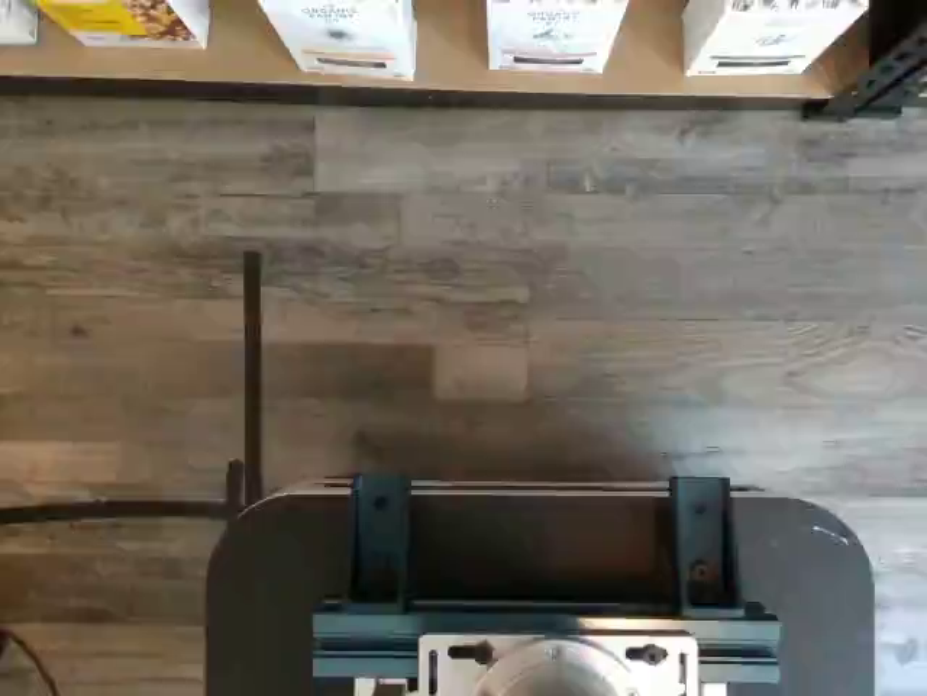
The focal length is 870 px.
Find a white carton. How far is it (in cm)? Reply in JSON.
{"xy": [735, 36], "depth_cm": 79.8}
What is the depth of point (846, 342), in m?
0.987
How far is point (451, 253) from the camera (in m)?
0.995
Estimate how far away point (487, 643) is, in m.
0.599
